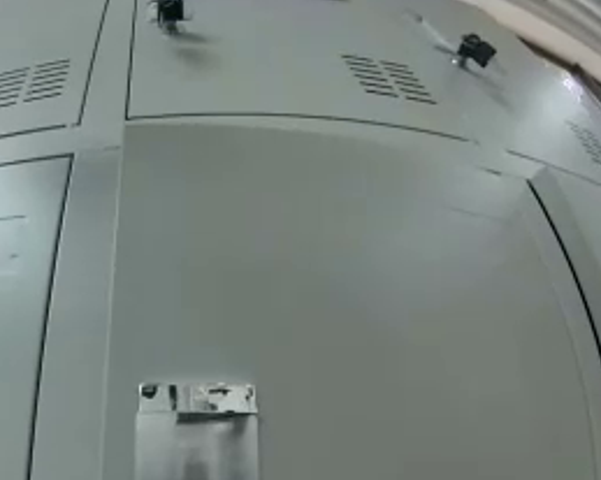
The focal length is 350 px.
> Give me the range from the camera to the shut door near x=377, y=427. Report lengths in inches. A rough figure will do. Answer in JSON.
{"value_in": 5}
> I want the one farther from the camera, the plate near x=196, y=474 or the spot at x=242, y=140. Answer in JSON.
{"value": "spot at x=242, y=140"}
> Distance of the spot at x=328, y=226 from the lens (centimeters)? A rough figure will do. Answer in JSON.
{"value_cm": 19}
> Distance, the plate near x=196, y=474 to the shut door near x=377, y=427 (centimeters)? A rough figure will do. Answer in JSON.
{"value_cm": 8}
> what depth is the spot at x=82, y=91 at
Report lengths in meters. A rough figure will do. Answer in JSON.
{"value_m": 0.22}
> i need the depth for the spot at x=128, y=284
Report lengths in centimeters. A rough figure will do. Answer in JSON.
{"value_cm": 14}
